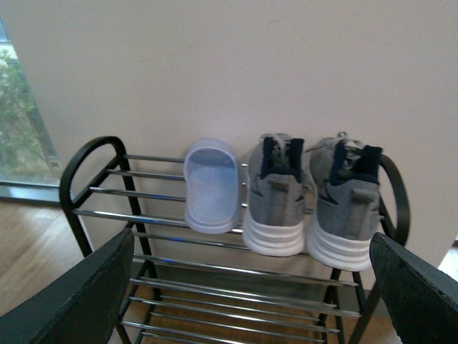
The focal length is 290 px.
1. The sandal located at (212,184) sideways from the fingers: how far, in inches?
1.5 inches to the left
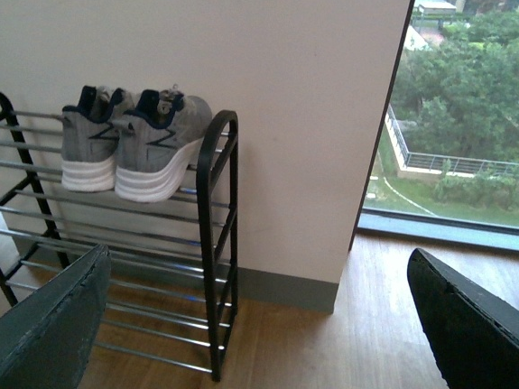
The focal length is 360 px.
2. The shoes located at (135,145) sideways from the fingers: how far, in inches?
5.1 inches to the left
